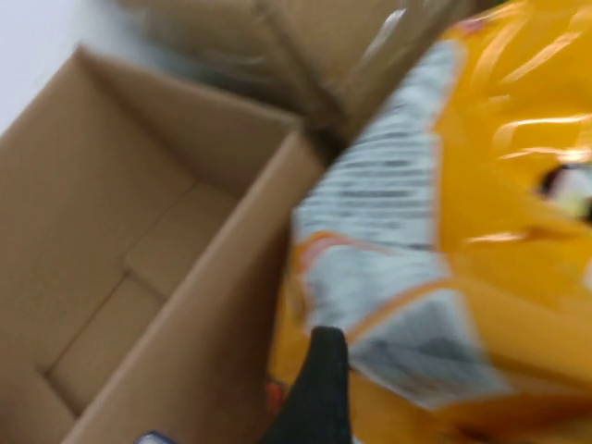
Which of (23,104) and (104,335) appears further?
(104,335)

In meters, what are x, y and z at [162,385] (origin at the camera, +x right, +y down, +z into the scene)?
(-0.055, 0.065, 0.235)

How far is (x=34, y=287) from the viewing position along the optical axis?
40.8cm

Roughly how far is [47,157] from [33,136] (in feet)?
0.05

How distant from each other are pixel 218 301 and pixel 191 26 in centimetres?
18.0

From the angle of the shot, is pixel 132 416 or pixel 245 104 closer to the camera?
pixel 132 416

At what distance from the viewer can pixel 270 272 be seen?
0.878 feet

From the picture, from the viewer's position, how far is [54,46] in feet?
1.23

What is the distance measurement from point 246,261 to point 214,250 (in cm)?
1.6

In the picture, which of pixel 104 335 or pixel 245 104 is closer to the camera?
pixel 245 104

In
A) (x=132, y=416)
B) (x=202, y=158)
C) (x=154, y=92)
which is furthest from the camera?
(x=202, y=158)

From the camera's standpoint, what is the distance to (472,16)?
1.159 feet

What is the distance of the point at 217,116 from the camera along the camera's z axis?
1.072 ft

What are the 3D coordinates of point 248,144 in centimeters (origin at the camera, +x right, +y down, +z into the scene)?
(-2.7, -5.1, 33.5)

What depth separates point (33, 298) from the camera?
1.348 ft

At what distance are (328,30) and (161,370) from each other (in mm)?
175

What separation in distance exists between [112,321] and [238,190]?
0.14m

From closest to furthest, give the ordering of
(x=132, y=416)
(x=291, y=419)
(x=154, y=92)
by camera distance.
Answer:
(x=291, y=419)
(x=132, y=416)
(x=154, y=92)

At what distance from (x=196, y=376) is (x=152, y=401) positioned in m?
0.02

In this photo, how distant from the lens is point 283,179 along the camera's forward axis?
10.04 inches

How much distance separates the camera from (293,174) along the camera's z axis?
0.844 feet

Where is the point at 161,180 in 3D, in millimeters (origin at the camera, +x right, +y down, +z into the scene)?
(-107, -39, 457)

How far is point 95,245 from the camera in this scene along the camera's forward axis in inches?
17.09
